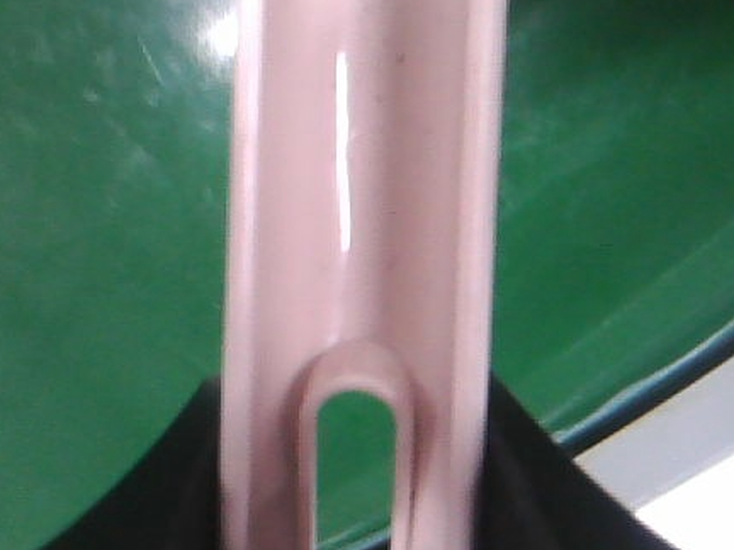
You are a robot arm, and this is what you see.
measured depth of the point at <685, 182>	0.211 metres
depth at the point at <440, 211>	0.108 metres
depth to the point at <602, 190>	0.217 metres
